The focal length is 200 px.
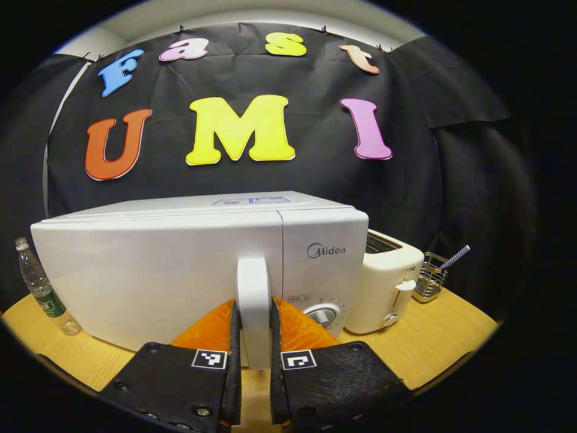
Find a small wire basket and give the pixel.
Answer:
[430, 280]

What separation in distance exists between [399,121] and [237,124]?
0.678 metres

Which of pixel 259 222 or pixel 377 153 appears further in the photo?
pixel 377 153

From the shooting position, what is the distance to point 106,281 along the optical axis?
0.375ft

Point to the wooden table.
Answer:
[436,337]

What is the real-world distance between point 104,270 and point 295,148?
0.638 m

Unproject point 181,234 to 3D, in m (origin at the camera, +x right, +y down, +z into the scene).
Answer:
(-0.078, 0.015, 0.125)

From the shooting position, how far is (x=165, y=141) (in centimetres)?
50.4

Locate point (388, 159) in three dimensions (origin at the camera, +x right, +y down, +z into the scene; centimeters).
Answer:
(40.6, -25.4, 66.0)

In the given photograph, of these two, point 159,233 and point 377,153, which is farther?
point 377,153

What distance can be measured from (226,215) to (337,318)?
16.1cm

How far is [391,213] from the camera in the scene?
0.689m

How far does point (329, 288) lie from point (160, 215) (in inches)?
6.58

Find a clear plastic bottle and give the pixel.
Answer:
[43,288]

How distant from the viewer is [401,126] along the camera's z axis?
64.3 cm

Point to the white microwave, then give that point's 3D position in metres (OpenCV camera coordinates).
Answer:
(160, 270), at (-0.104, 0.052, 0.127)

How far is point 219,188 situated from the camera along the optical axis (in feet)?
1.901

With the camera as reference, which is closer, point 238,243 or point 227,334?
point 227,334

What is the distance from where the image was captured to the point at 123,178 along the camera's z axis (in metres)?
0.467

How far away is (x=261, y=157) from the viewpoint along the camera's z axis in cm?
60.0

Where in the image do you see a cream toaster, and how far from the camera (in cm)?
(384, 282), 21.8 cm

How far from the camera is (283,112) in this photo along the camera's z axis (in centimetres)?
59.8
